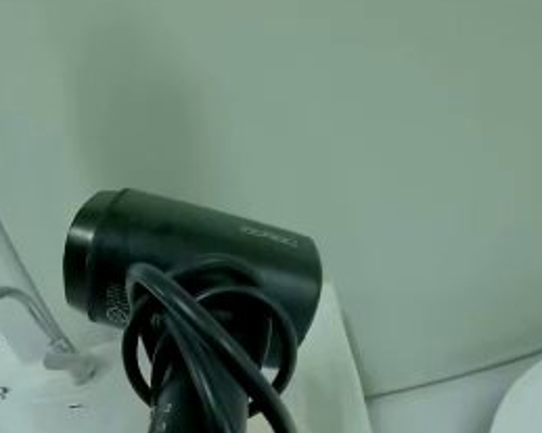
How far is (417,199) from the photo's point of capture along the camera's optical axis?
0.588 m

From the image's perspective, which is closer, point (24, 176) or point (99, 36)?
point (99, 36)

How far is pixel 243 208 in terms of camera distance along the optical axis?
0.610 metres

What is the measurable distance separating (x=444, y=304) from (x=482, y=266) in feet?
0.348

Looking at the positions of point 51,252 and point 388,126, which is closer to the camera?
point 388,126

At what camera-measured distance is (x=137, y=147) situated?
59.7 cm

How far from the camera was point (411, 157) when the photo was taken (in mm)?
573

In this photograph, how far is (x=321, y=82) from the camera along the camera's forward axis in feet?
1.823

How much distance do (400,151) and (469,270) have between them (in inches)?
10.81

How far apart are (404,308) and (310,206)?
0.948 ft

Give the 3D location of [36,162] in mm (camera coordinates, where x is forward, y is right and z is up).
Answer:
(613, -521, 153)

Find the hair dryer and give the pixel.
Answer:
(193, 260)

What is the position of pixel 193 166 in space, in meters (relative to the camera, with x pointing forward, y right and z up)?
(0.599, -0.143, 0.099)

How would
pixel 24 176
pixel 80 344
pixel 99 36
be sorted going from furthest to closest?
pixel 80 344, pixel 24 176, pixel 99 36

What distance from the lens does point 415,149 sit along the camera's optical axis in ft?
1.870

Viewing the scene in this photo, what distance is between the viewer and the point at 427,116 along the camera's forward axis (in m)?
0.556

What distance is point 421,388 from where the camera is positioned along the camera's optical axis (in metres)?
0.669

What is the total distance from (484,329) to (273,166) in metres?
0.569
